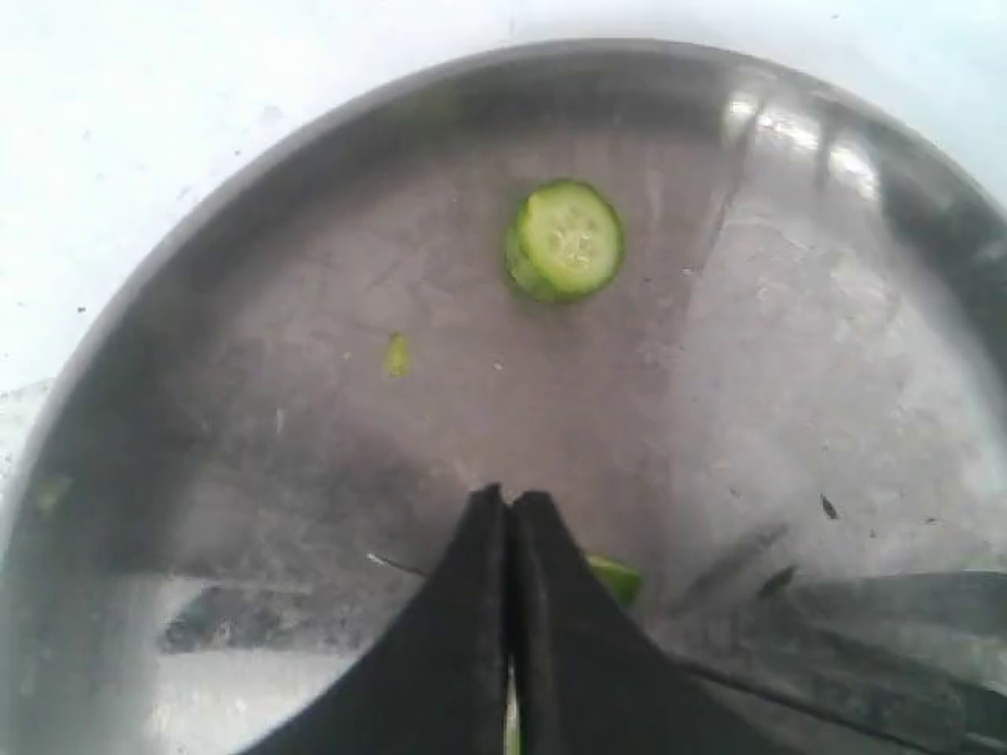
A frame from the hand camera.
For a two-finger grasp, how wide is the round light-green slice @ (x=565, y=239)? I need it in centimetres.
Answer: 2.7 centimetres
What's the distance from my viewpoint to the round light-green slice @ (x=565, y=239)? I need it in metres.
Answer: About 0.171 metres from the camera.
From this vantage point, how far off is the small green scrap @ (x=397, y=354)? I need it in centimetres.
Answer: It's roughly 16.9 centimetres from the lens.
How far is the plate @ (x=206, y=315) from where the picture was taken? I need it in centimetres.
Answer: Depth: 15.6 centimetres.
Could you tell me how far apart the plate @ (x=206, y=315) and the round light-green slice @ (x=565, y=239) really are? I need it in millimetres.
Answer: 77 millimetres
